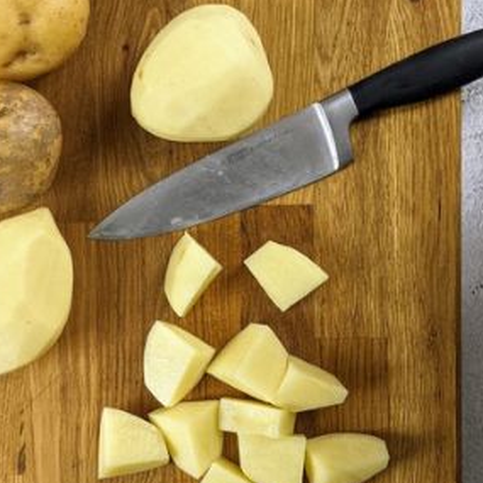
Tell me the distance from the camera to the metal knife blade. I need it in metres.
0.815 m
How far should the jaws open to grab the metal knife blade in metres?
0.034 m
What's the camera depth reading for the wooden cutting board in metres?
0.849 m
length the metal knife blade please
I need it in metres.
0.159 m
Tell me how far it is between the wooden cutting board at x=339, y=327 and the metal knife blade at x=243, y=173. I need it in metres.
0.108 m
